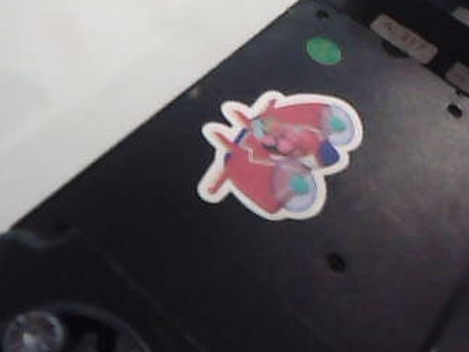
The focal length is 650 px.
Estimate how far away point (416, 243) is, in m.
0.153
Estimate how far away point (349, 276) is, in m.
0.144
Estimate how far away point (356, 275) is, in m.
0.144
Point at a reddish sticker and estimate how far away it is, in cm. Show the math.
Pixel: (278, 148)
Edges: (214, 150), (348, 161)
Size in pixels = sqrt((348 - 214)**2 + (161 - 150)**2) = 134 px
Physical size ~ 3.5 cm
Depth = focal length * physical size / size in pixels = 650 * 3.5 / 134 = 17.0 cm
